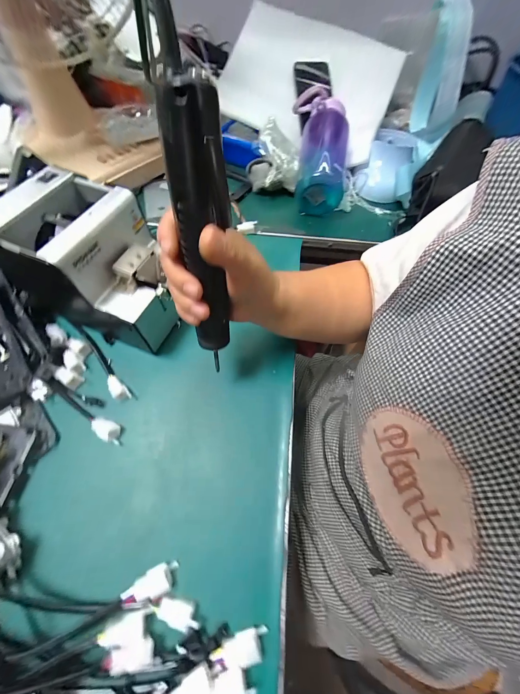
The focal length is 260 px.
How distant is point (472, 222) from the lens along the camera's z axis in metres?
0.219

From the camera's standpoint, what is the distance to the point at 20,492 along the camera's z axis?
11.10 inches

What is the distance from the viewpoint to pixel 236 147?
56.2 cm

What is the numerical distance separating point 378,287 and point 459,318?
116 mm

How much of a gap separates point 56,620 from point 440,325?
1.339 ft

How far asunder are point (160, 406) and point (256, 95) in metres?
0.779

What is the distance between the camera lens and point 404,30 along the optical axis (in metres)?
0.590

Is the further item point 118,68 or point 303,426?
point 118,68

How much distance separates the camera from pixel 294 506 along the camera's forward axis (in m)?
0.390

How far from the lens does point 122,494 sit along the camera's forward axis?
0.283m

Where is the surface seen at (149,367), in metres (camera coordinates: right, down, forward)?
(-0.148, 0.027, 0.348)

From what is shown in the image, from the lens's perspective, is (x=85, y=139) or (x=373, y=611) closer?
(x=373, y=611)

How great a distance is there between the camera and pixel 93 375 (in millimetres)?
341

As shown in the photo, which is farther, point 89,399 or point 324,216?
point 324,216

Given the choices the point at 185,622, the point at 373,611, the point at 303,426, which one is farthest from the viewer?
the point at 303,426

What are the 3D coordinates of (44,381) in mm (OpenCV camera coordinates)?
(-269, 43, 326)

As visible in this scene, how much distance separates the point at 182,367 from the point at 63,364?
0.493 feet

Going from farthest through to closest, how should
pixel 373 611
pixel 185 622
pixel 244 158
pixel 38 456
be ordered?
pixel 244 158
pixel 373 611
pixel 38 456
pixel 185 622

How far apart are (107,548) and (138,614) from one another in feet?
0.208

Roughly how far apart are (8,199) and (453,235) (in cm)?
43.6

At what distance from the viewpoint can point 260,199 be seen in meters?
0.542

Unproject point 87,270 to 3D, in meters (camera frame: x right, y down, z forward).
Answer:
(-0.181, -0.080, 0.275)

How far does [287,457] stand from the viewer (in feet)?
1.006
